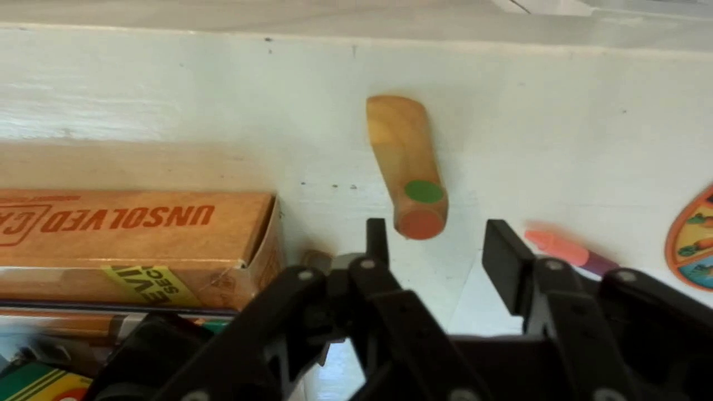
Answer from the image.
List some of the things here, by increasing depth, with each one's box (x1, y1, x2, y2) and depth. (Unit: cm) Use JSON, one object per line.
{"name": "wooden peg", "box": [367, 95, 448, 239], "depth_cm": 16.7}
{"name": "brown cardboard box", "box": [0, 190, 284, 309], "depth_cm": 17.3}

